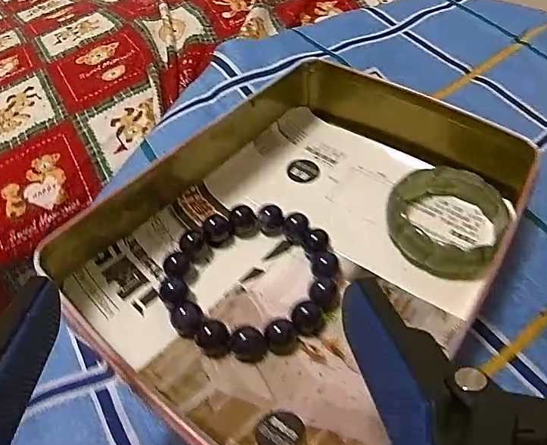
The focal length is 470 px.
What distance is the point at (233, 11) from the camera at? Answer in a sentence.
The z-distance from the camera to the point at (233, 11) is 417mm.
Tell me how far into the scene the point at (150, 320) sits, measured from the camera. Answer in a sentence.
In this image, the depth of the point at (150, 320) is roughly 198mm.
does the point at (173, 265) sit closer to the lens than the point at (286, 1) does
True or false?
true
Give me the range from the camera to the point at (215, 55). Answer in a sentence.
The range from the camera to the point at (215, 55) is 328mm.
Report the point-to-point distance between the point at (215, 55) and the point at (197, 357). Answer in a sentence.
Going straight from the point at (215, 55) to the point at (197, 357) covers 229mm.
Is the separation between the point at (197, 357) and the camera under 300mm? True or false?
true
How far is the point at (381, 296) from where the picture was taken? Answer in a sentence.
The point at (381, 296) sits 108mm from the camera.
